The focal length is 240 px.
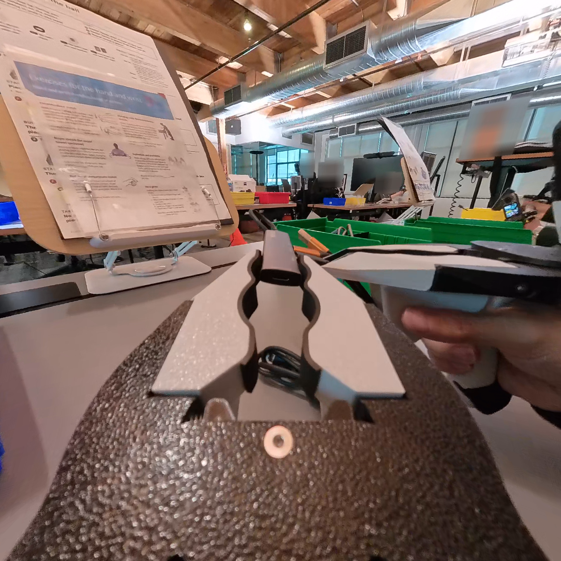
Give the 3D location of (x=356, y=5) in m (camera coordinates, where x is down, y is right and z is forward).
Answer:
(-3.996, 1.110, 3.419)

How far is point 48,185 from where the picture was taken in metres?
0.325

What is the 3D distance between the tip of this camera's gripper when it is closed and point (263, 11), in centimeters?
454.9

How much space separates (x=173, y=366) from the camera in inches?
2.76

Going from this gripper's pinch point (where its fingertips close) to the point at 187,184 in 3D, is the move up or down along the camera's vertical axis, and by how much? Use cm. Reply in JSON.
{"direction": "up", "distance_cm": 17.5}

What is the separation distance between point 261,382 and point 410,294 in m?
0.156

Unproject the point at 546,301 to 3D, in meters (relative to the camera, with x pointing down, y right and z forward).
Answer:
(0.010, 0.128, 0.113)

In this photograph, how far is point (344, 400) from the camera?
65 mm

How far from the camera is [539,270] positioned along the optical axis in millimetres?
119

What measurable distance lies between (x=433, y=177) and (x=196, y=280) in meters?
2.584

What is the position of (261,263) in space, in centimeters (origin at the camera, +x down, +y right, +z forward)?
(-0.9, -1.0, 12.8)

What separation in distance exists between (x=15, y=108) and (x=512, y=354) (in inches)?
23.45

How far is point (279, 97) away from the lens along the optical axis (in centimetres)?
458.3

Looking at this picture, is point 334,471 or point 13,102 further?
point 13,102

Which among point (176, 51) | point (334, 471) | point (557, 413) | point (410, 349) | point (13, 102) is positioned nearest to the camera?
point (334, 471)

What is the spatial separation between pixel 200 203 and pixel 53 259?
330.1 cm

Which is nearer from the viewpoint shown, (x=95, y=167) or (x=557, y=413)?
(x=557, y=413)

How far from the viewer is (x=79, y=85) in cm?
38.0

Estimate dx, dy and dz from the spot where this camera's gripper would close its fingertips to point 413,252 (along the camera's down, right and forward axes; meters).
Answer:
(-0.005, 0.094, 0.014)

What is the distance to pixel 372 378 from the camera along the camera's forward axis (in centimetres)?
6.7

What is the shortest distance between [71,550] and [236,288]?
77mm

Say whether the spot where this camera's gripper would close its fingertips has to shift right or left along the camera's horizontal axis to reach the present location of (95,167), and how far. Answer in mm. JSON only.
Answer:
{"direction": "left", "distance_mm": 289}

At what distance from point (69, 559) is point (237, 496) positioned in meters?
0.026

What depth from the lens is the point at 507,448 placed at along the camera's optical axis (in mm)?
169

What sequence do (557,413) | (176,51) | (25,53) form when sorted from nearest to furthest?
(557,413), (25,53), (176,51)

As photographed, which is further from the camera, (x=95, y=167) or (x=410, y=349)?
(x=95, y=167)

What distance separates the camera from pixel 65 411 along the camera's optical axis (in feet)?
0.637
